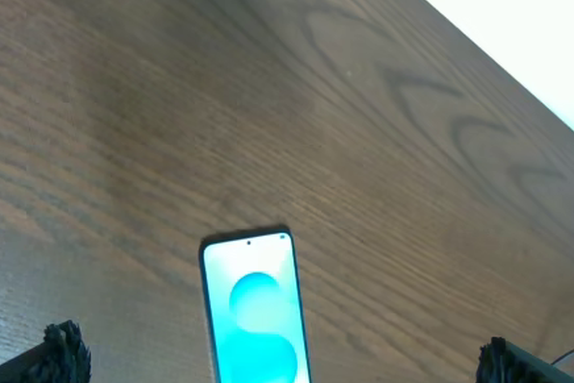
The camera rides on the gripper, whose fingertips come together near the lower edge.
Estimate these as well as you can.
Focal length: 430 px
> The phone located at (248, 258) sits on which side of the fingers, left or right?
Left.
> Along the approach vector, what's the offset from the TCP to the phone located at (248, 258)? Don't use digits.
Twenty centimetres.
